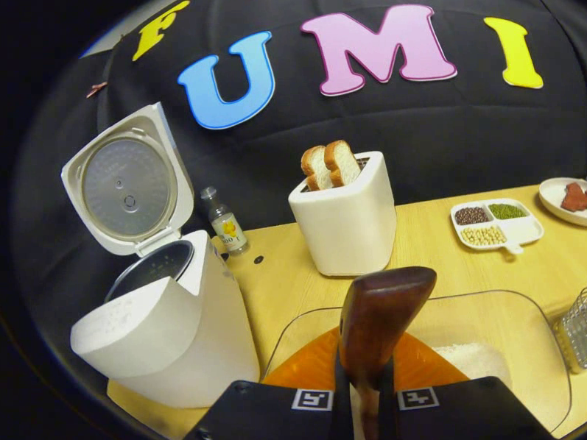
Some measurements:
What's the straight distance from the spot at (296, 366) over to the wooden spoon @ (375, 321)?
~2.0 in
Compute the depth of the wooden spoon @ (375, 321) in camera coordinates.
~2.6 in
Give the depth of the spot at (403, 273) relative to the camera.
~2.6 in
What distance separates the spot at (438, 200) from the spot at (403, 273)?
~19.8 in
